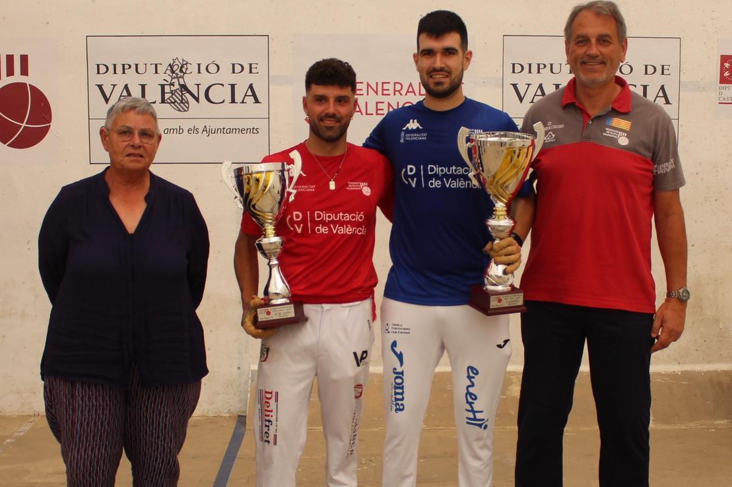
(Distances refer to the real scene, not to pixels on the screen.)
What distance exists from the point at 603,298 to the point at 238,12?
9.03 feet

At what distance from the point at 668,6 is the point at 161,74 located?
2.88 meters

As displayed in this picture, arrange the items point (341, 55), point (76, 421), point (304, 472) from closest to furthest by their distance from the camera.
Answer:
point (76, 421) → point (304, 472) → point (341, 55)

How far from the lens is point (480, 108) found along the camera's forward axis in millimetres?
2670

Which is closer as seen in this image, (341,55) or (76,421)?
(76,421)

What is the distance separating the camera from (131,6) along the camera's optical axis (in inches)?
173

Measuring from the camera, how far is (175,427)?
8.21 ft

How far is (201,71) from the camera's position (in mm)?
4436

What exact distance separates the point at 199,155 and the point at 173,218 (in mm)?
2060

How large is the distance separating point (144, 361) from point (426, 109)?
122 cm

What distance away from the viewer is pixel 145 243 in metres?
2.37

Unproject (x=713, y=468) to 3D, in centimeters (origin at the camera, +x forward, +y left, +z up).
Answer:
(380, -167, -108)

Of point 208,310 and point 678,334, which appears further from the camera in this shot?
point 208,310

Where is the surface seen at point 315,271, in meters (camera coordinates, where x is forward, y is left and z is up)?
(2.59, 0.16, -0.09)

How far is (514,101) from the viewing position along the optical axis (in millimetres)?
4493

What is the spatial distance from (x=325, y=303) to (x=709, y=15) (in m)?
3.15

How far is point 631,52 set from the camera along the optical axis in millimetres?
4457

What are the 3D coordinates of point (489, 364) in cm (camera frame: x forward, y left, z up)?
(259, -40, -40)

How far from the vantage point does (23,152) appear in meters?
4.46

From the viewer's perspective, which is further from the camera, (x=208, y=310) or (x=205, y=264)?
(x=208, y=310)

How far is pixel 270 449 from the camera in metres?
2.60

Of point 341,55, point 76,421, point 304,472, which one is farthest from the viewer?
point 341,55

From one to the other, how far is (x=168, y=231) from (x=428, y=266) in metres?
0.84
